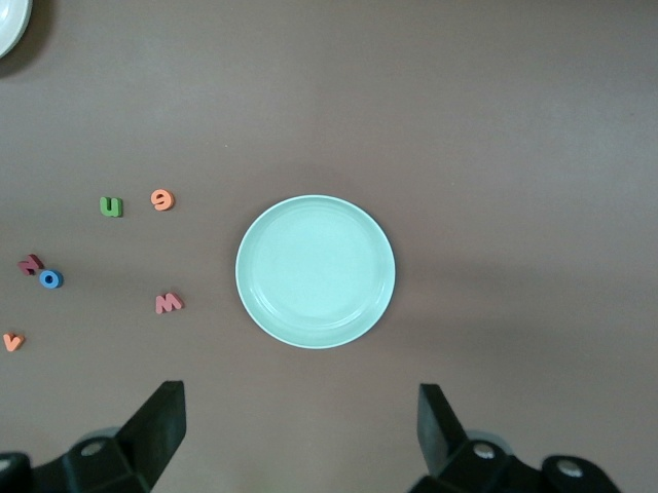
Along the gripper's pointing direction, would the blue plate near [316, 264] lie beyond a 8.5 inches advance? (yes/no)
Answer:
yes
